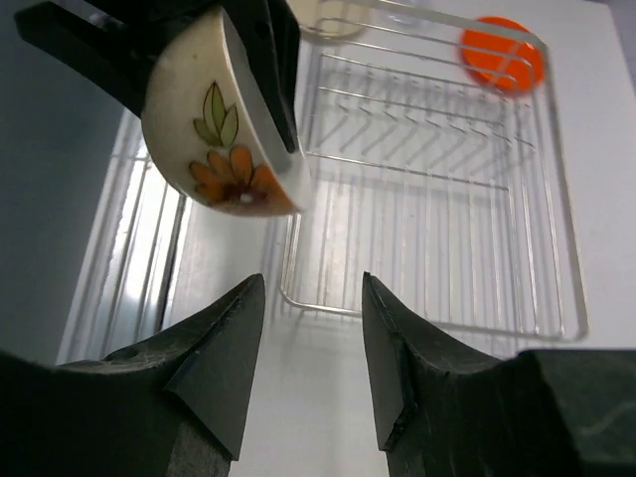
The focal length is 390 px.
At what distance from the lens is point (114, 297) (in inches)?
16.66

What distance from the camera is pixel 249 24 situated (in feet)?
0.620

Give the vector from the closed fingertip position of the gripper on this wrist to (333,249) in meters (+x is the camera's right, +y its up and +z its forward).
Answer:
(0.014, 0.002, 0.334)

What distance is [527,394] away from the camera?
34 mm

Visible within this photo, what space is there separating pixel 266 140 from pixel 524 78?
58.1 centimetres

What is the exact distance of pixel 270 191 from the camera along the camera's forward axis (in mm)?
186

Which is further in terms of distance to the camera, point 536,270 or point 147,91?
point 536,270

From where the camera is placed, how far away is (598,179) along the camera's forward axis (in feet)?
1.938

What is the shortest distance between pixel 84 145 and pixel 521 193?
23.08 inches

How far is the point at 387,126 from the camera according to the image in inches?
22.16

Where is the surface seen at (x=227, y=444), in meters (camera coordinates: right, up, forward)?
(-0.025, -0.052, 0.097)

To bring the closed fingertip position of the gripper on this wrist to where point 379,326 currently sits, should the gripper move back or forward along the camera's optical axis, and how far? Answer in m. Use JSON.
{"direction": "back", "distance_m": 0.049}

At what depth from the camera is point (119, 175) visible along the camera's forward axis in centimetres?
47.4

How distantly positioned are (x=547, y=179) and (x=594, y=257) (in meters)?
0.129

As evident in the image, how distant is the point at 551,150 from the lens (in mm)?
596

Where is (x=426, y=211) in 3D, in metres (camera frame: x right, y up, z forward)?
(0.135, 0.034, 0.523)

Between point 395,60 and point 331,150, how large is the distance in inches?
8.03

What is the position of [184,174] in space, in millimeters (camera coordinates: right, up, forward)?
(-69, 30, 189)

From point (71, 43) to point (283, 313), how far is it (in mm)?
328

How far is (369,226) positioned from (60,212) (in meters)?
0.367

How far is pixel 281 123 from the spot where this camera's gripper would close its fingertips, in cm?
12.3

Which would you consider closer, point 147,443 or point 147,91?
point 147,443

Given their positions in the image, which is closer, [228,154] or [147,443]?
[147,443]

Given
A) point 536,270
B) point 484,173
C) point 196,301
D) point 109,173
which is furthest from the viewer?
point 484,173

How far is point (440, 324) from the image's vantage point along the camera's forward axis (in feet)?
1.535

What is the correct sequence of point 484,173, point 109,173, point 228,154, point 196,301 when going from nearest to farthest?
point 228,154 → point 196,301 → point 109,173 → point 484,173

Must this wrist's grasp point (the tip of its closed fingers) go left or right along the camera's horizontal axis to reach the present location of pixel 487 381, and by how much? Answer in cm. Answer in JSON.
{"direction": "right", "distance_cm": 2.2}
